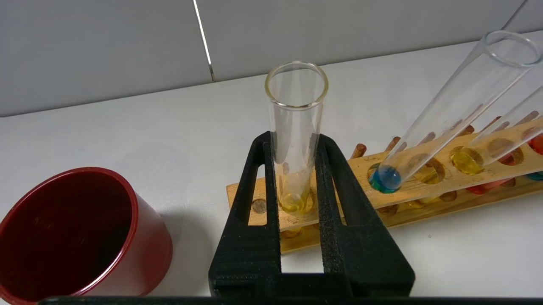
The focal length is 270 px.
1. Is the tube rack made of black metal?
No, it's light brown and wooden.
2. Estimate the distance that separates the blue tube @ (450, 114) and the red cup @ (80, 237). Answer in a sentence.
The segment joining the blue tube @ (450, 114) and the red cup @ (80, 237) has a length of 25.7cm.
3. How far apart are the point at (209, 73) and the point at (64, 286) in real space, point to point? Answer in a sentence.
The distance from the point at (209, 73) to the point at (64, 286) is 25.5cm.
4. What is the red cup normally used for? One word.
Drinking
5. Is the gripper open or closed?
The gripper is closed around a clear tube.
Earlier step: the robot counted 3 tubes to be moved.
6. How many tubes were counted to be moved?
The robot counted 3 tubes to be moved.
